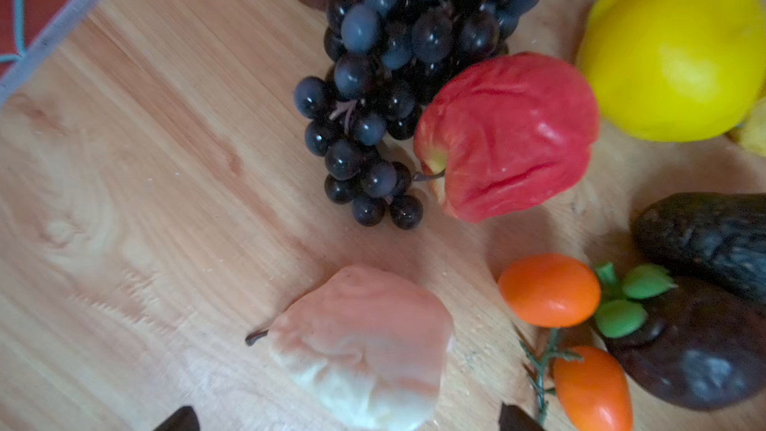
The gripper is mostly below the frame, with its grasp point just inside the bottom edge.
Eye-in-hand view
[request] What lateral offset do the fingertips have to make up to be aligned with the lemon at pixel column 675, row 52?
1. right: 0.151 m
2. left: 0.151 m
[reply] 1.
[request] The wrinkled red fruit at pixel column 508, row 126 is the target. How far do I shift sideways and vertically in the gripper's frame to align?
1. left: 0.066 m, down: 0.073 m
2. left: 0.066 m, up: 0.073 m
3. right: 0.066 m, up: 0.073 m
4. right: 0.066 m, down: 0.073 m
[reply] 3.
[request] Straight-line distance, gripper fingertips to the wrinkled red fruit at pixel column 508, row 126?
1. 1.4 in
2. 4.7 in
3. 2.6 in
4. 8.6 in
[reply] 2.
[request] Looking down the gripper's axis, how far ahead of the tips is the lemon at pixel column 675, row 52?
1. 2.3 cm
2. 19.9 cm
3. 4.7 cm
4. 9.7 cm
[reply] 4.
